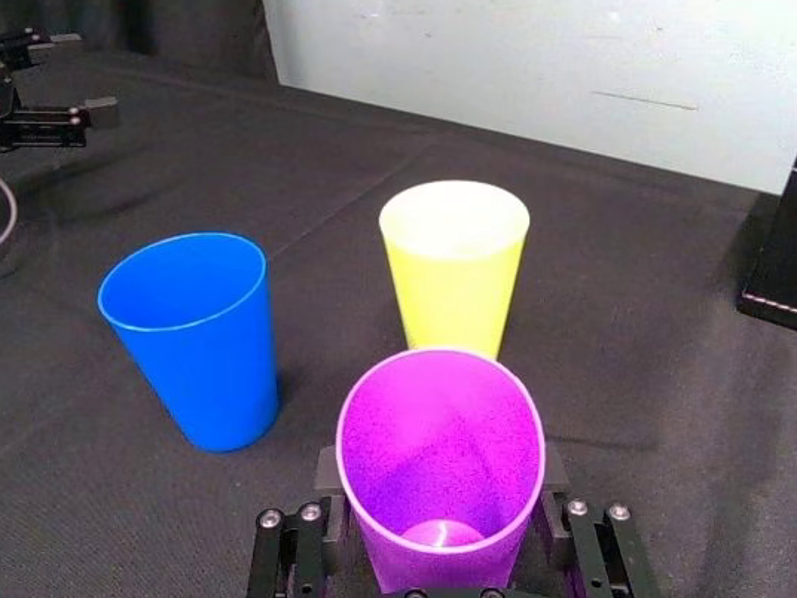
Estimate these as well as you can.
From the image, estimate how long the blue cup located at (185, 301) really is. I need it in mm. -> 91 mm.
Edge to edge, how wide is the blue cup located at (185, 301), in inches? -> 2 in.
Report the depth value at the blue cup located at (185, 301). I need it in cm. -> 26 cm.
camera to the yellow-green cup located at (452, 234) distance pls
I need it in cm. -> 29 cm.
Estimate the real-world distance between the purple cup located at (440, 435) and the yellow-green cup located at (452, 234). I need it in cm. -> 12 cm.
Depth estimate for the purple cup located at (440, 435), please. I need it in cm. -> 19 cm.
